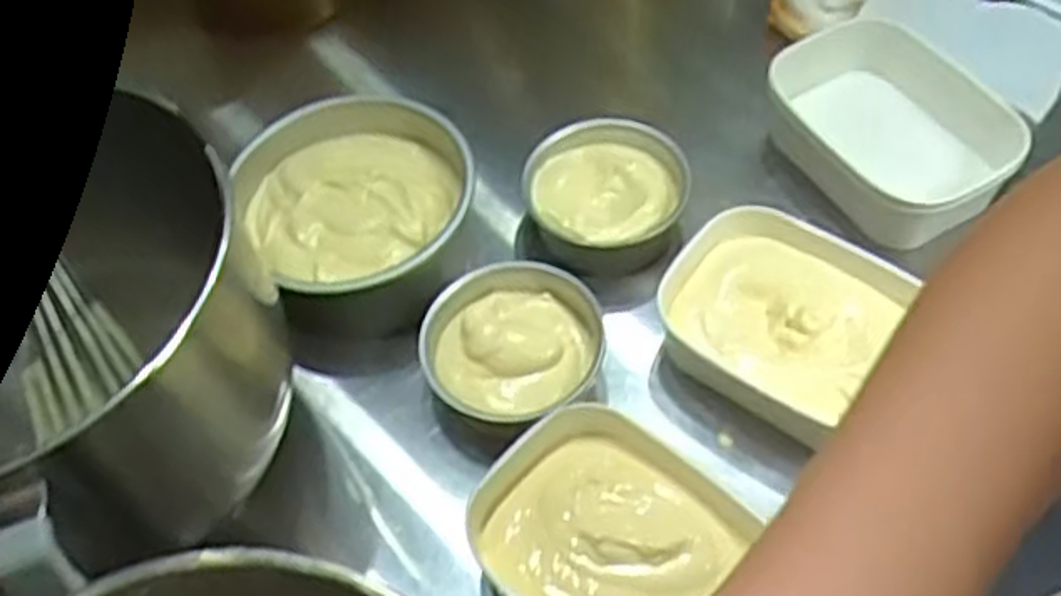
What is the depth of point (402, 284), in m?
0.625
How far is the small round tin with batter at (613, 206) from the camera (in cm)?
66.9
